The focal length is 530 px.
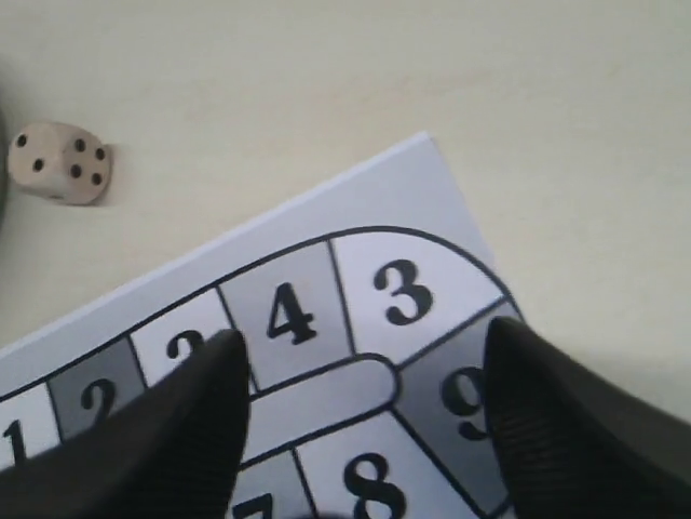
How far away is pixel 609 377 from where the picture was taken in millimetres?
165

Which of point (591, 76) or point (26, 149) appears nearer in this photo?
point (591, 76)

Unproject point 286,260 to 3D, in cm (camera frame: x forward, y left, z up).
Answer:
(20.8, 2.3, -0.8)

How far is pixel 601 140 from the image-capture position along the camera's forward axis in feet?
0.590

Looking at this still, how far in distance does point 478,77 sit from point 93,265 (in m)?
0.181

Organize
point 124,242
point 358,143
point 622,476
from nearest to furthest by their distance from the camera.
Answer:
point 622,476 → point 358,143 → point 124,242

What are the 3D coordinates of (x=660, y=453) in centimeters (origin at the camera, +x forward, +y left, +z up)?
(6.3, -3.7, -2.5)

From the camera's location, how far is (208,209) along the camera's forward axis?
0.225m

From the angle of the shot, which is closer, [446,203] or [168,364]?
[446,203]

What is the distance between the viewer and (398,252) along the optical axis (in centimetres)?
19.4

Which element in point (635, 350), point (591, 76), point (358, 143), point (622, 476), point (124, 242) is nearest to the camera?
point (622, 476)

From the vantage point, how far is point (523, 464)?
0.098 m

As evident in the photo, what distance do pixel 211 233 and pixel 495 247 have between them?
114 millimetres

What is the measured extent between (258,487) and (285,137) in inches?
5.27

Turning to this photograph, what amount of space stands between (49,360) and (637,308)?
0.761 ft

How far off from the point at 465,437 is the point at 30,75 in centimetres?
26.9

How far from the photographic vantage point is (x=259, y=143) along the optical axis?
0.732 feet

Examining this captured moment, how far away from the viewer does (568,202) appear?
179mm

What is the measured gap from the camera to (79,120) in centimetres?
25.9

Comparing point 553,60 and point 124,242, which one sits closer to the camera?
point 553,60

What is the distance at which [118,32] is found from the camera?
0.860 feet

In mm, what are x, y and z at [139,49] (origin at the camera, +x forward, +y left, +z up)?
(256, 97, 90)

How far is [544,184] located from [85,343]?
0.196 metres
